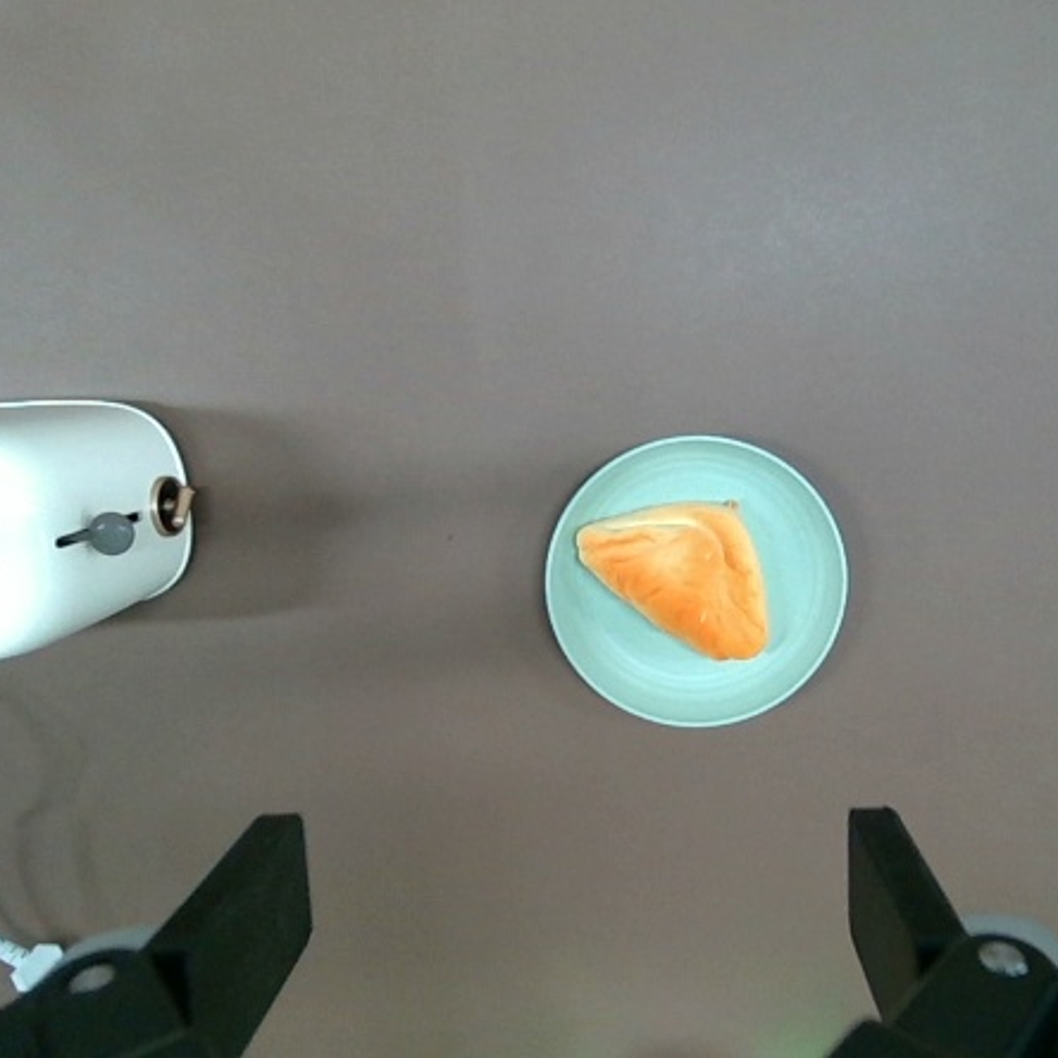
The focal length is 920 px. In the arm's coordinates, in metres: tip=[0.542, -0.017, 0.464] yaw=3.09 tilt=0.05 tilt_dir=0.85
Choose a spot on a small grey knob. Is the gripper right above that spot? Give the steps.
Small grey knob: pixel (106, 534)
Where the gripper would land: (652, 455)
Offset right in the picture ≈ -0.296 m
Offset up in the picture ≈ -0.023 m
Picture right, in the arm's axes = (cos(yaw), sin(yaw)) = (cos(3.09), sin(3.09)) = (-0.999, 0.052)
Picture up, in the arm's axes = (-sin(yaw), cos(yaw)) = (-0.052, -0.999)
Move = offset right × picture right + offset up × picture up = -0.296 × (-0.999, 0.052) + (-0.023) × (-0.052, -0.999) = (0.297, 0.008) m
Goal = tip + move = (0.542, -0.017) + (0.297, 0.008) = (0.839, -0.009) m
Distance to move = √(0.297² + 0.008²) = 0.297 m
Lined up (within 0.02 m)? 0.297 ≥ 0.02, so no
